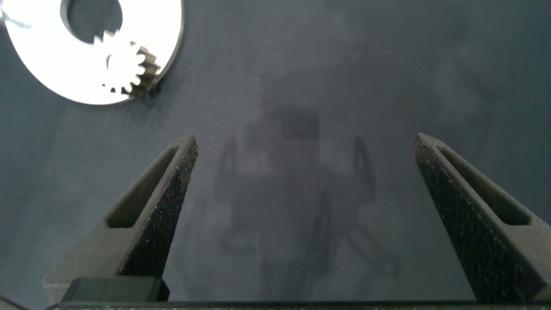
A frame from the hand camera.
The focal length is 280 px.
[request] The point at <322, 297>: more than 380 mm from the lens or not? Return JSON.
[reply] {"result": false}
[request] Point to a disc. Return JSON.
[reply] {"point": [52, 73]}
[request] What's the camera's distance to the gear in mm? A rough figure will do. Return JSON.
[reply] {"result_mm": 200}
